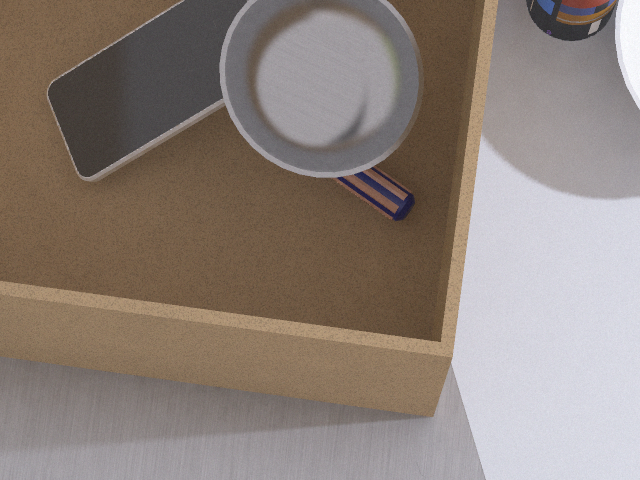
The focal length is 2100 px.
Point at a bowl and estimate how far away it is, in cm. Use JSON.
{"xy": [322, 82], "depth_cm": 118.4}
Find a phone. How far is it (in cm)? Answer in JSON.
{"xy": [143, 87], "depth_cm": 121.6}
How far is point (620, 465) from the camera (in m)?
1.199
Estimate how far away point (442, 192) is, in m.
1.237
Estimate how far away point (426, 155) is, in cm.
124.2
